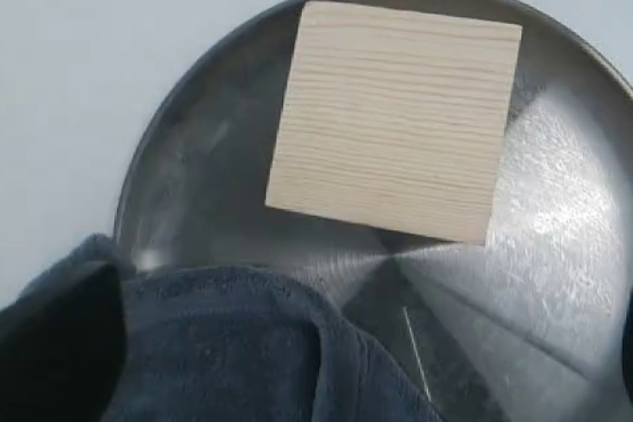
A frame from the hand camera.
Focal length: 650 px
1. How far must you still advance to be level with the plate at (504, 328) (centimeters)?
15.3 centimeters
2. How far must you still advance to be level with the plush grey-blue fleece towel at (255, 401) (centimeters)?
14.3 centimeters
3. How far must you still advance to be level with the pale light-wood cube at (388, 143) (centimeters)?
11.9 centimeters
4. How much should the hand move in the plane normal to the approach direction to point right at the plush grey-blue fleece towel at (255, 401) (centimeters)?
5.0 centimeters left / 13.3 centimeters down
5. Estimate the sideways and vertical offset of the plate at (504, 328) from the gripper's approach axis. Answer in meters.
0.064 meters right / 0.102 meters down
